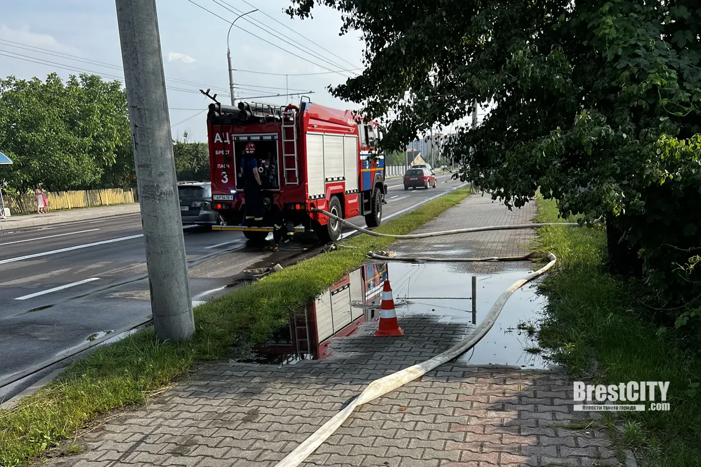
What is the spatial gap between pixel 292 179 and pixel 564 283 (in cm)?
668

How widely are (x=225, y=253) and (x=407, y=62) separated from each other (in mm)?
6874

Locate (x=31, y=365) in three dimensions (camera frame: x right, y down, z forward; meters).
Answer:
(-3.22, 1.34, 5.66)

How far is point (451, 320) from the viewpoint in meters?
6.50

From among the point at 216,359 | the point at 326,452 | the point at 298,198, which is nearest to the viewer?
the point at 326,452

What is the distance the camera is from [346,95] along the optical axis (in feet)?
26.5

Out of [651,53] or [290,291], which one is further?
[290,291]

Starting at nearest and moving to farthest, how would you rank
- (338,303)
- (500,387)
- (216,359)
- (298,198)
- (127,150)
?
1. (500,387)
2. (216,359)
3. (338,303)
4. (298,198)
5. (127,150)

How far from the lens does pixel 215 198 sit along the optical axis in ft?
43.2

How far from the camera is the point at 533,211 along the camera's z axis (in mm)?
19375

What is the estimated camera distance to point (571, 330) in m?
5.62

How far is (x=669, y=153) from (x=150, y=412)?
4489mm

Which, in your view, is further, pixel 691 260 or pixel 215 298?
pixel 215 298

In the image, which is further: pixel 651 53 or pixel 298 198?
pixel 298 198

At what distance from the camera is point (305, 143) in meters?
12.2

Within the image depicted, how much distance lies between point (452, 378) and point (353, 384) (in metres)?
0.83

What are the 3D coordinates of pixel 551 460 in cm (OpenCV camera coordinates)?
(119, 134, 331)

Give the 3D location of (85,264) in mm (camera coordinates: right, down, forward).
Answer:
(-5458, 632, 11547)

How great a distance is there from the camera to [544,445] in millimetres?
3500

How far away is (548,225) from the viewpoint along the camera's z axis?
44.6ft

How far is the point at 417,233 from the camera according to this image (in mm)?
14164

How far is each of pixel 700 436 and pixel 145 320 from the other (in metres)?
6.07

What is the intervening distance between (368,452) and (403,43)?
4784 millimetres
